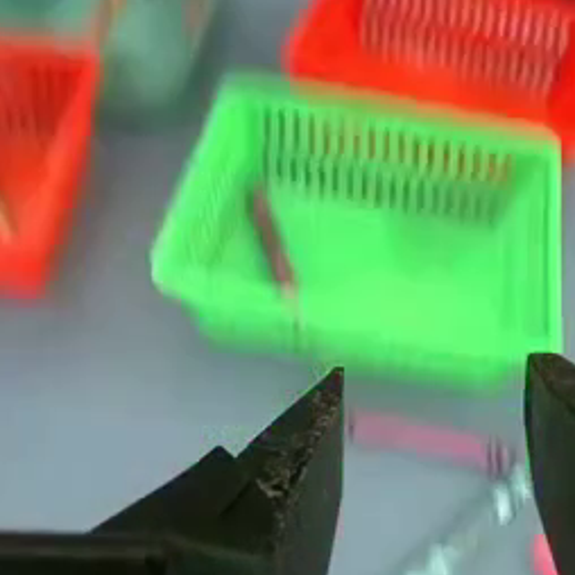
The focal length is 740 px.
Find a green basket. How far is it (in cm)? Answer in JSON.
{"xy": [413, 193], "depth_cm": 35.4}
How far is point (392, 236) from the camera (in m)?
0.36
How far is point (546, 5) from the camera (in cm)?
39.6
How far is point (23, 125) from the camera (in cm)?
35.6
